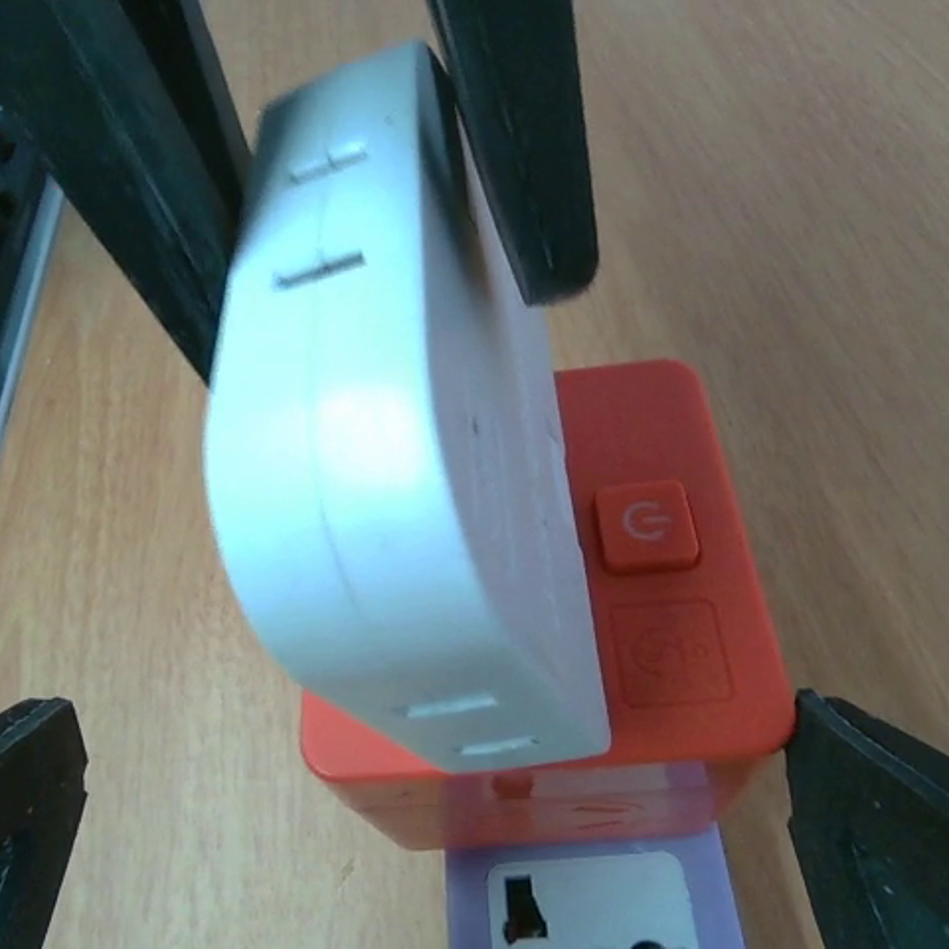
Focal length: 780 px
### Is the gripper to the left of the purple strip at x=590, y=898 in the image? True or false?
true

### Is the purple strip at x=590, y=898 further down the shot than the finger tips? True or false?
true

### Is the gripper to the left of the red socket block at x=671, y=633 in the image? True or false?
true

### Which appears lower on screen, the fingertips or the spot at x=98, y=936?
the spot at x=98, y=936

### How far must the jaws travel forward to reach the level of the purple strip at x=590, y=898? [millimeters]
15 millimeters

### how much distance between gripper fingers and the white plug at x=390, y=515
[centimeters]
5.8 centimeters

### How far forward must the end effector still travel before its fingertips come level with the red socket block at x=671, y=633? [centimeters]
0.6 centimeters

